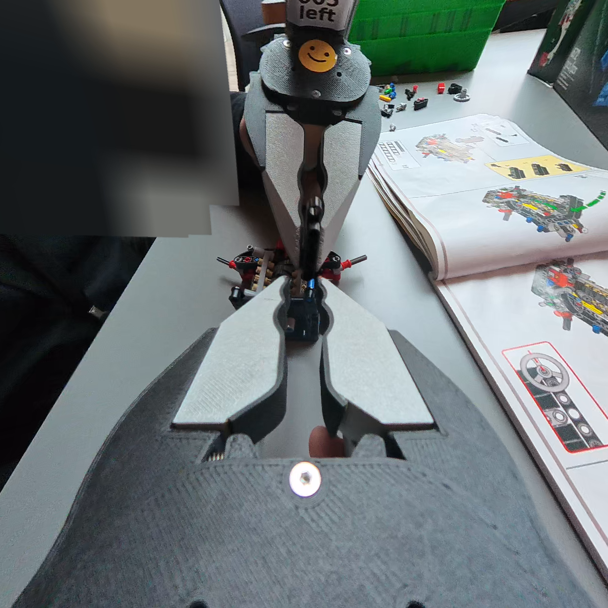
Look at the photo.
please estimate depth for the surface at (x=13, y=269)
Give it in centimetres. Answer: 20.4
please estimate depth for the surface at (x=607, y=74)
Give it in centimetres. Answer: 29.2
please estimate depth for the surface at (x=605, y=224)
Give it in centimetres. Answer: 19.1
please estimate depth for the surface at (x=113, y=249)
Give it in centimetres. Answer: 29.7
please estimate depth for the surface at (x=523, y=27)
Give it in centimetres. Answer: 56.6
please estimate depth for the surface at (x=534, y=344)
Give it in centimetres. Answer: 16.7
